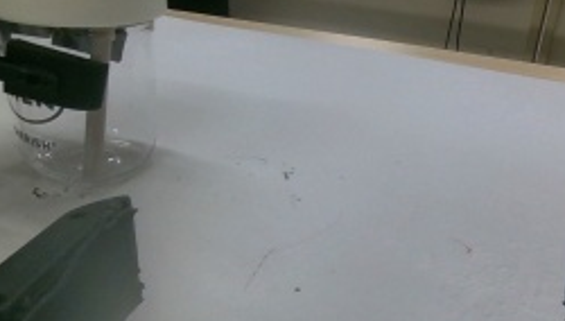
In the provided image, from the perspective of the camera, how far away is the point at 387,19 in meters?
1.551

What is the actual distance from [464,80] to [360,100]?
9.3 centimetres

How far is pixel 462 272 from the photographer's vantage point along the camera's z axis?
195 mm

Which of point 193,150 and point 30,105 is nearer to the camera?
point 30,105

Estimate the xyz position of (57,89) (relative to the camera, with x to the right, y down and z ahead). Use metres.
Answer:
(-0.095, -0.030, 0.214)

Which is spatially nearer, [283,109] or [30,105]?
[30,105]

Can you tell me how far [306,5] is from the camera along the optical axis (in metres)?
1.660

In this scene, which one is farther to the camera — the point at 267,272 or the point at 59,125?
the point at 59,125

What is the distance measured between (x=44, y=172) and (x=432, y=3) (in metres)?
1.407

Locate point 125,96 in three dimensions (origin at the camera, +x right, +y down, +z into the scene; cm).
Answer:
(-7.8, -3.2, 25.3)

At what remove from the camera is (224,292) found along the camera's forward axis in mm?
193

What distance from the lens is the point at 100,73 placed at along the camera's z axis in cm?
21.8

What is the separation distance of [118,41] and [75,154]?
65mm

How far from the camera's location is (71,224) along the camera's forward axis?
81mm

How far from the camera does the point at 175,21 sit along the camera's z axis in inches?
22.22

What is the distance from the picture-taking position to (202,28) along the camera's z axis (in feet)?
1.757

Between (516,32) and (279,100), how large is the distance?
128.5 centimetres
